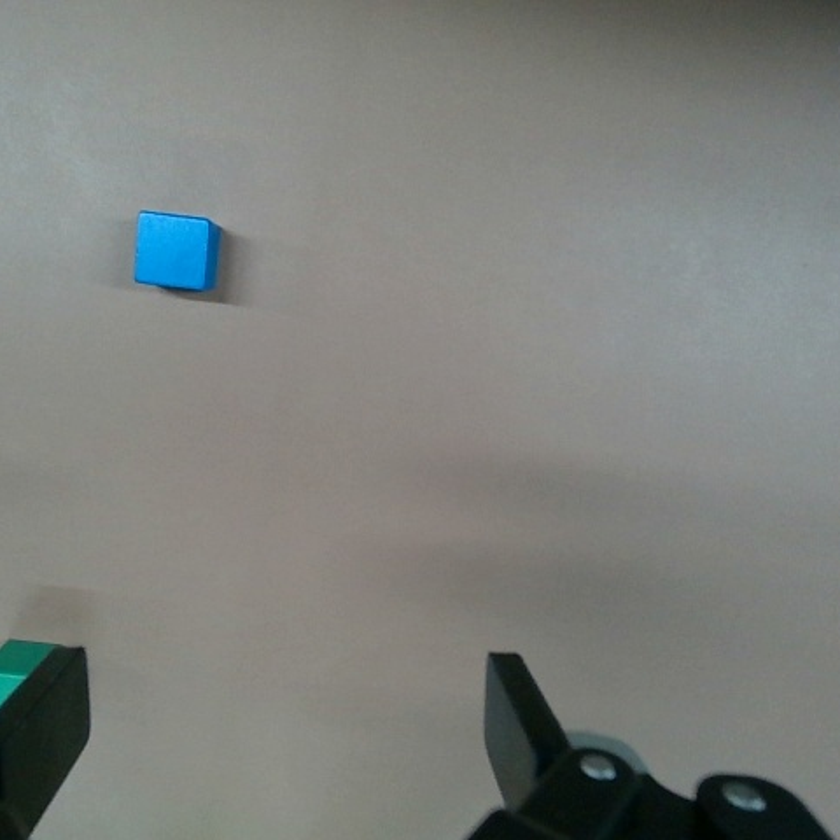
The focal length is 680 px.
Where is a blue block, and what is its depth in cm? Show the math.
Pixel: (177, 245)
Edges: (137, 247), (217, 256)
Apparent span = sqrt((217 - 137)^2 + (256 - 247)^2) = 81 px
Real span: about 5.4 cm
Distance from the camera = focal length * real span / apparent span = 680 * 5.4 / 81 = 45.3 cm
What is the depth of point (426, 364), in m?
0.535
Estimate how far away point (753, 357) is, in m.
0.539
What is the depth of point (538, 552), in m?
0.569
